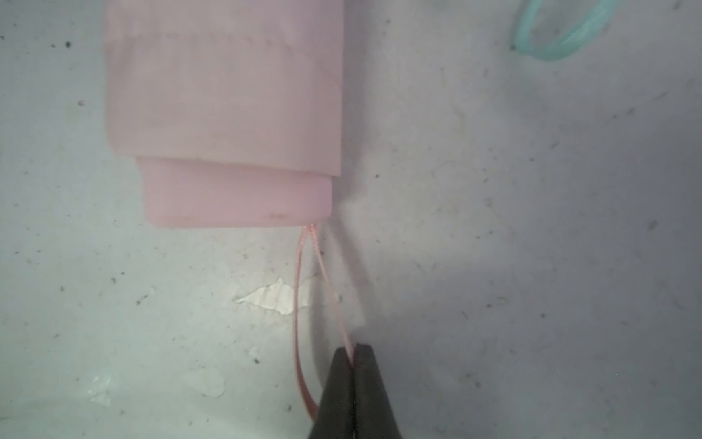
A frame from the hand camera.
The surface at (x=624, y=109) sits 8.8 cm from the camera.
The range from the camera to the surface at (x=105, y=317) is 11.0 cm.
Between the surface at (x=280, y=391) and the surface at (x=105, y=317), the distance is 7.6 cm.
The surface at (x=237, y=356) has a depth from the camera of 10.5 cm.
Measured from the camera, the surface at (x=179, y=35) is 6.4 cm away.
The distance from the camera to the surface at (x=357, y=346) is 9.4 cm.
